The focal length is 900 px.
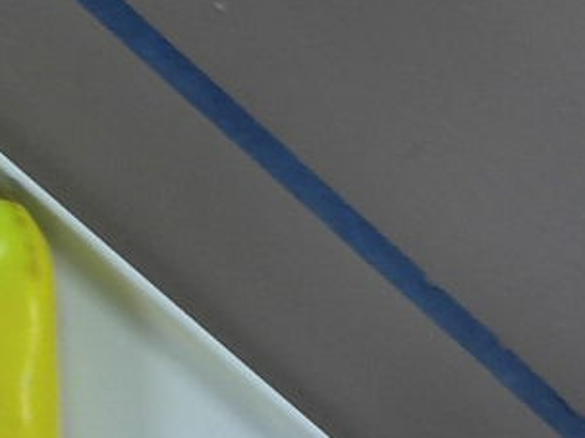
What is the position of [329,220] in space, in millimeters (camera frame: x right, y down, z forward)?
(12, 0, 296)

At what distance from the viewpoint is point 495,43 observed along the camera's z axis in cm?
31.0

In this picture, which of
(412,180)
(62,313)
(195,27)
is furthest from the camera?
(412,180)

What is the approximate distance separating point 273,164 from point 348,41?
48 millimetres

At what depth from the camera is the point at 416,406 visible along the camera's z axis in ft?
1.007

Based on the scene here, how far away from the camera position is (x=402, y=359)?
1.001 feet

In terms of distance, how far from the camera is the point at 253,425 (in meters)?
0.280

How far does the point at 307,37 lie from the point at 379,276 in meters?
0.082

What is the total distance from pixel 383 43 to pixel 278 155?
52 millimetres

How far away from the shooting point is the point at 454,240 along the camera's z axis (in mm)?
308

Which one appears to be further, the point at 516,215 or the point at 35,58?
the point at 516,215

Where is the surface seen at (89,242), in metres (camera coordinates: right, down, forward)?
(-0.059, 0.007, 0.257)

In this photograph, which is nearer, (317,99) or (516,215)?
(317,99)

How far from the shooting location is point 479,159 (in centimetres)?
31.0

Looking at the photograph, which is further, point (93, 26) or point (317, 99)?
point (317, 99)

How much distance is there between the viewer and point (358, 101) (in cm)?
29.8

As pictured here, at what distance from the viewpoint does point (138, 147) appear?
10.89 inches

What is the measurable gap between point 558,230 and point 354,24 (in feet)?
0.325

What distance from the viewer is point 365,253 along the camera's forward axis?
0.300m

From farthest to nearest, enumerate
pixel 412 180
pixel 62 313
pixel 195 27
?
pixel 412 180 > pixel 195 27 > pixel 62 313

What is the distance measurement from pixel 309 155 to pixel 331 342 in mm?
61

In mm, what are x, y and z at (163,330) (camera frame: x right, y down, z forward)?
(-39, 34, 270)

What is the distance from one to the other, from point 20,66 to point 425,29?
134 mm
